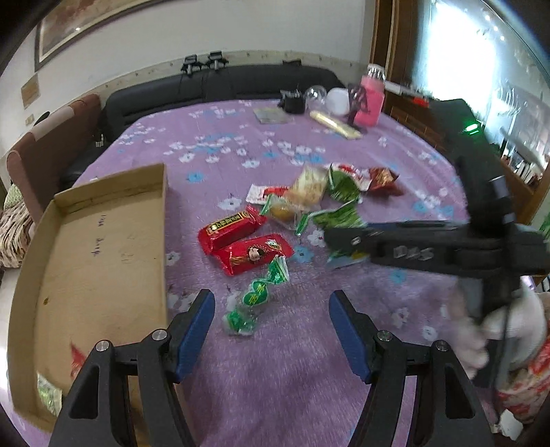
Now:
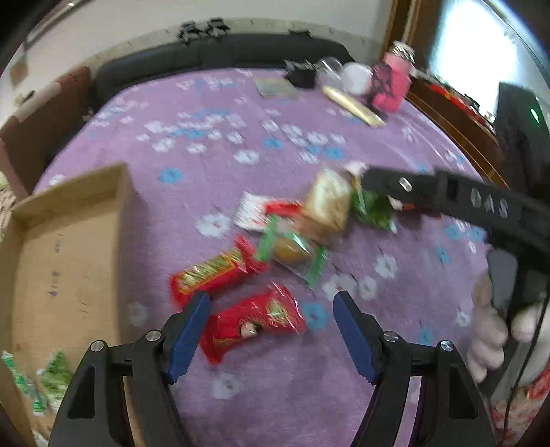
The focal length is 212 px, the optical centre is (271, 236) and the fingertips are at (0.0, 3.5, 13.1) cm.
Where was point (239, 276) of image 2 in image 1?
[248, 225]
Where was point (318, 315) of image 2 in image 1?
[304, 253]
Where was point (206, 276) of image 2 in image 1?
[226, 225]
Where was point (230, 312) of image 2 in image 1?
[242, 243]
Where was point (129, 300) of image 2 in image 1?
[166, 250]
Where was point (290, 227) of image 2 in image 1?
[282, 199]
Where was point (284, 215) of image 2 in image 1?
[278, 194]
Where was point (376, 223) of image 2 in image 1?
[347, 199]
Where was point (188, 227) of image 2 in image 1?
[211, 206]
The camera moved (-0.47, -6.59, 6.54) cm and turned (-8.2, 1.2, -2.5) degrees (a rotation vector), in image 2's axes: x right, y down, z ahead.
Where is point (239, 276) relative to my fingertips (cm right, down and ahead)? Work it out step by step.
In image 1: (248, 225)
Lens distortion: small
Corrected for the turn = (248, 225) rotated by (8.2, -1.2, 2.5) degrees = (244, 193)
Parallax in y = 193 - 276 = -83 px
Pixels from centre = 193 - 236 = -43 px
Depth = (focal length · move down - pixels from centre · move ahead) / parallax = (212 · (-6.59) - (-43) · 6.54) / (-83) = (-1397.08 - (-281.22)) / (-83) = -1115.86 / (-83) = 13.4 cm
Right of the camera = (x - centre x) · depth / focal length = (239 - 271) · 13.4 / 212 = -2.0 cm
Down from the camera = (y - centre y) · depth / focal length = (276 - 236) · 13.4 / 212 = 2.5 cm
Offset = (right, down, depth) - fingertips = (-2.0, 2.5, 13.4) - (0.0, 3.5, 13.1) = (-2.0, -1.0, 0.3) cm
Between the fingers? maybe
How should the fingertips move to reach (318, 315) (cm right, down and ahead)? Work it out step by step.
In image 1: (304, 253)
Lens distortion: small
Corrected for the turn = (304, 253) rotated by (8.2, -1.2, 2.5) degrees = (299, 224)
Parallax in y = 224 - 315 = -91 px
Pixels from centre = 224 - 236 = -12 px
Depth = (focal length · move down - pixels from centre · move ahead) / parallax = (212 · (-6.59) - (-12) · 6.54) / (-91) = (-1397.08 - (-78.48)) / (-91) = -1318.6 / (-91) = 14.5 cm
Right of the camera ≈ 3.4 cm
Down from the camera ≈ 5.7 cm
Offset = (right, down, depth) - fingertips = (3.4, 5.7, 14.5) - (0.0, 3.5, 13.1) = (3.4, 2.2, 1.4) cm
Between the fingers? no
